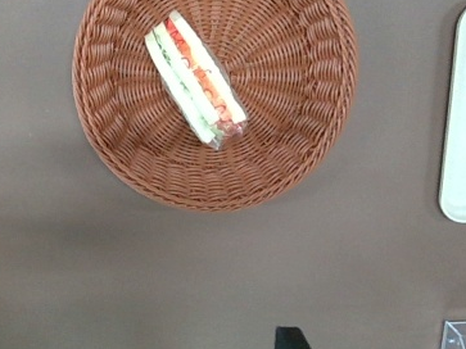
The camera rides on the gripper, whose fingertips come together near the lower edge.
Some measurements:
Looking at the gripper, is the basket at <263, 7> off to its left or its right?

Right.

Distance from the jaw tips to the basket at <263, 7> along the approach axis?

Approximately 39.9 cm.

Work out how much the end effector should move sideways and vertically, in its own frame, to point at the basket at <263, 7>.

11.5 cm to the right, then 16.8 cm up.

